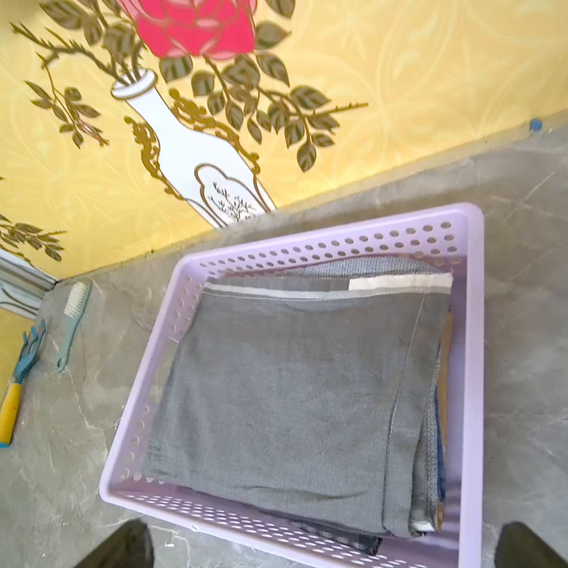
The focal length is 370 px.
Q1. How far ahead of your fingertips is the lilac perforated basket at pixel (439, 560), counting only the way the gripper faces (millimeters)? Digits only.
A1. 113

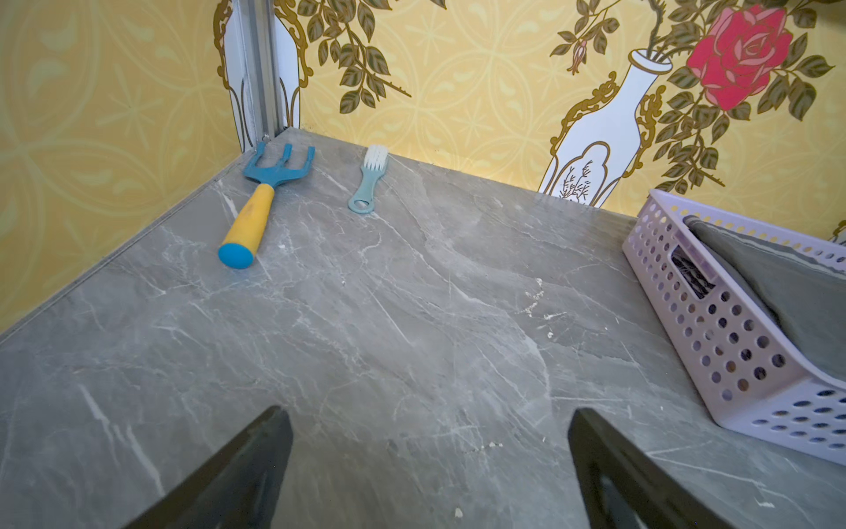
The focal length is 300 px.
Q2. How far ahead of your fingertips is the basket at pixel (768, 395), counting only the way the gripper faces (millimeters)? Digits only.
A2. 78

